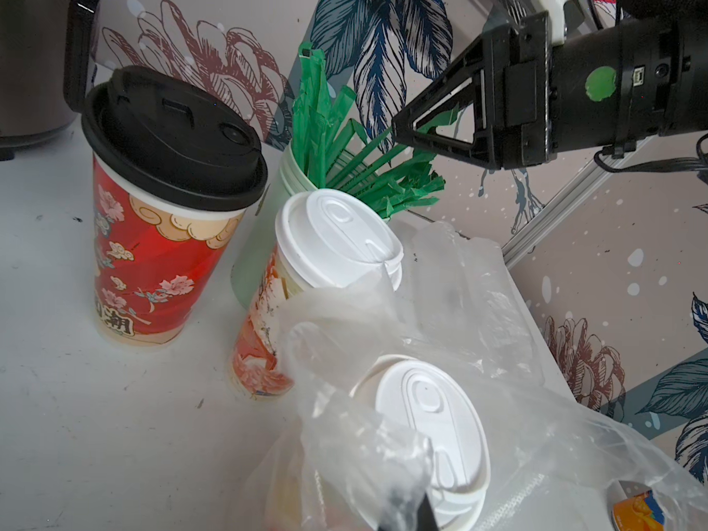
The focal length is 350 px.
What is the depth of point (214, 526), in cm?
24.6
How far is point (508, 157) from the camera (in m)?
0.210
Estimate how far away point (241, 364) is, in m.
0.283
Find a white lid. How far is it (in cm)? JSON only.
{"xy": [335, 239], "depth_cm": 20.9}
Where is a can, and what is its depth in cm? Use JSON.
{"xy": [636, 514], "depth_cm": 51.3}
